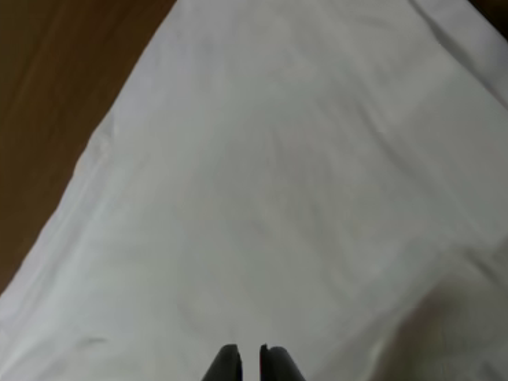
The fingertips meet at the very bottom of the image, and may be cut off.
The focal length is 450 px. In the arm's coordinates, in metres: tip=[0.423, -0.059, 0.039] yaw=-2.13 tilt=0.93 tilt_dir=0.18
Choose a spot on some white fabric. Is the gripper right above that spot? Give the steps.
White fabric: at (306, 156)
Where the gripper would land: (374, 346)
Offset right in the picture ~ -0.023 m
Offset up in the picture ~ 0.063 m
Picture right, in the arm's axes = (cos(yaw), sin(yaw)) = (cos(-2.13), sin(-2.13)) = (-0.531, -0.848)
Picture up, in the arm's axes = (-sin(yaw), cos(yaw)) = (0.848, -0.531)
Move = offset right * picture right + offset up * picture up = -0.023 * (-0.531, -0.848) + 0.063 * (0.848, -0.531) = (0.066, -0.014) m
Goal = tip + move = (0.423, -0.059) + (0.066, -0.014) = (0.489, -0.073) m
Distance to move = sqrt(0.066**2 + (-0.014)**2) = 0.067 m
Lined up (within 0.02 m)? 0.067 >= 0.02, so no
